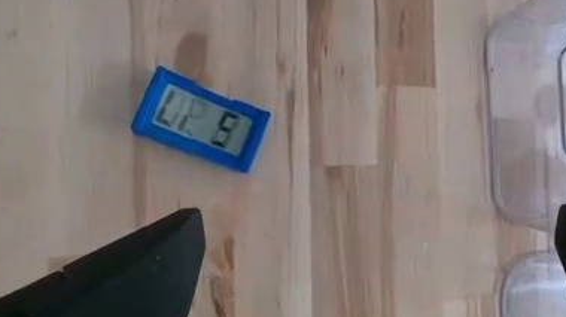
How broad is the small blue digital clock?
Measured across, the small blue digital clock comes to 3.4 cm.
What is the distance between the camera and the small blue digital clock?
The distance from the camera to the small blue digital clock is 24.9 cm.
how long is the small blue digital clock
Tip to tip, the small blue digital clock measures about 6.2 cm.
